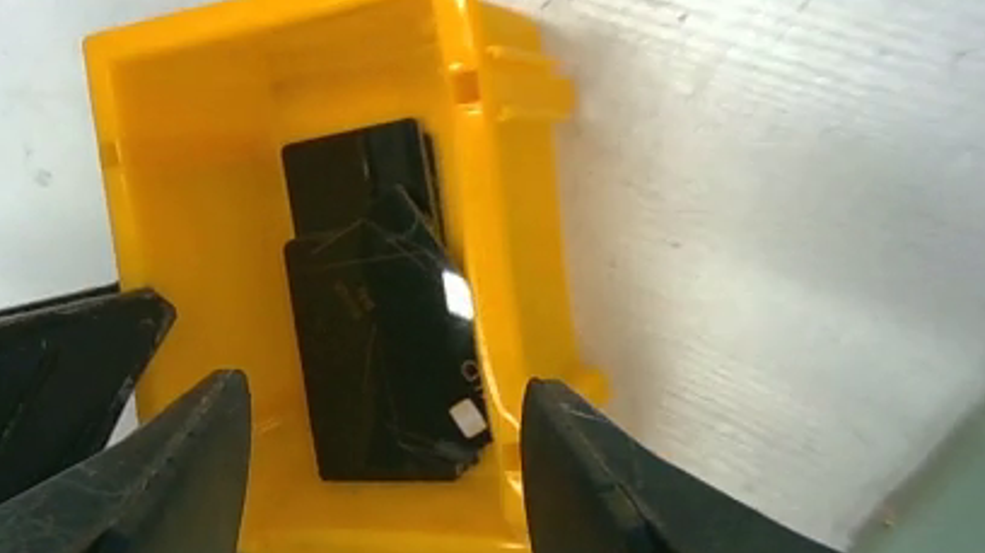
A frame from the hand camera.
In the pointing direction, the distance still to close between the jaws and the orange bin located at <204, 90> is 15 cm.
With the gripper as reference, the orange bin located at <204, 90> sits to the left.
